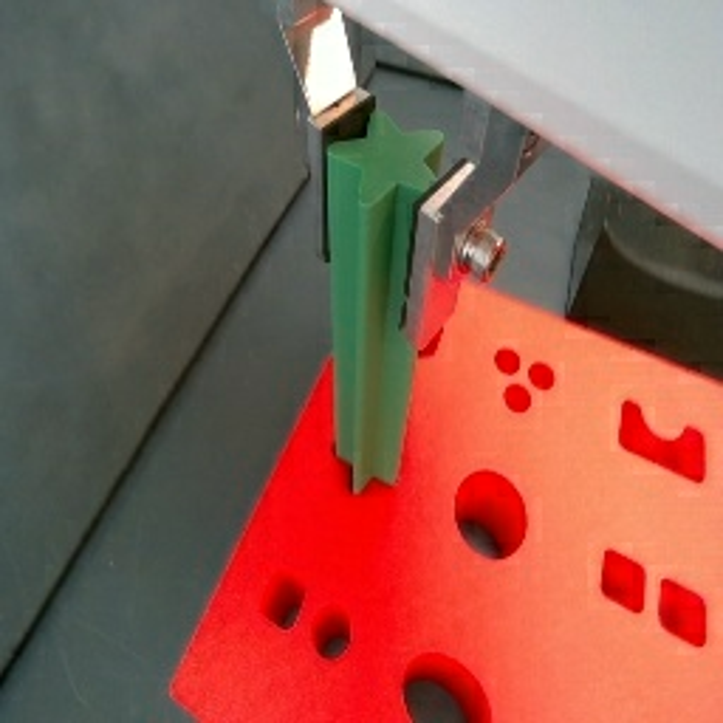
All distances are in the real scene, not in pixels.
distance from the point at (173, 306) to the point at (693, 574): 12.7 in
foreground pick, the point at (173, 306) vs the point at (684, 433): The point at (684, 433)
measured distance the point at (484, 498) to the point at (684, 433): 4.4 in
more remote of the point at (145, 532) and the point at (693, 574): The point at (145, 532)
